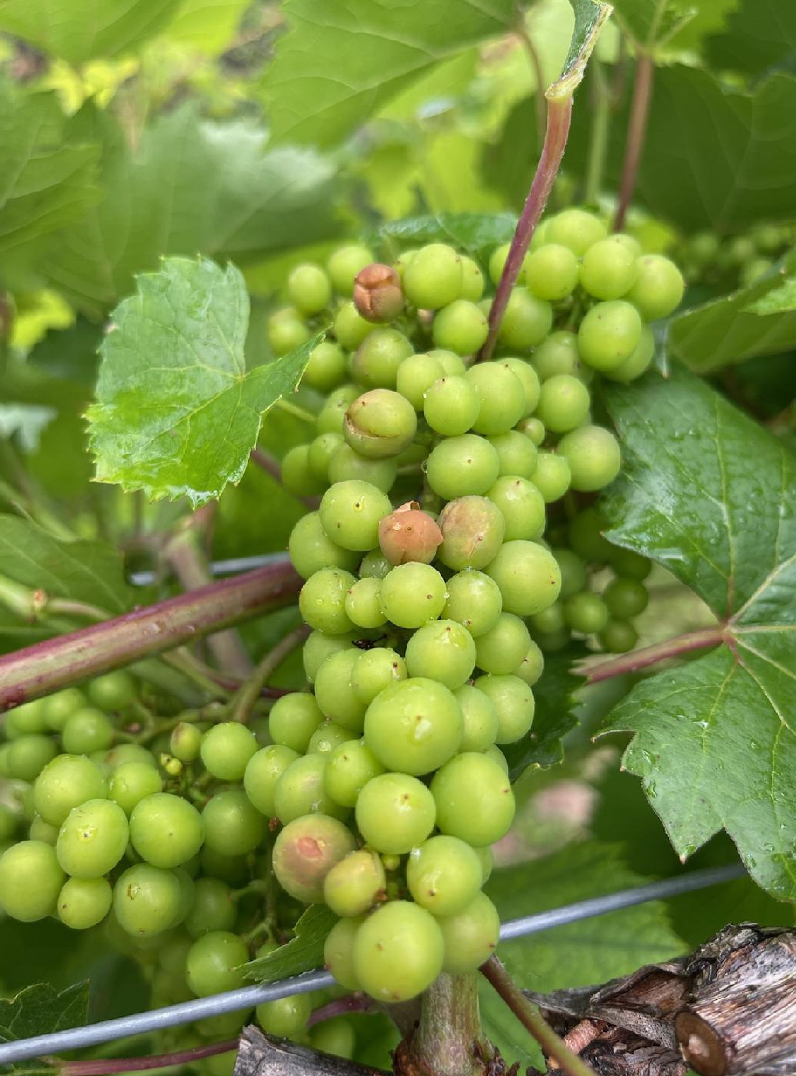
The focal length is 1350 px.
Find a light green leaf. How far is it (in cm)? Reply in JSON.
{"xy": [183, 385], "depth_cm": 20.4}
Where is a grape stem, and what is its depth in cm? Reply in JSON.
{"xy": [635, 134], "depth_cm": 24.5}
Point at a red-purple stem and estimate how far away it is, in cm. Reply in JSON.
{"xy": [530, 210], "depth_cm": 18.7}
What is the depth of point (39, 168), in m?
0.233
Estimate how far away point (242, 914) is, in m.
0.194
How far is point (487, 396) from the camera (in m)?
0.183
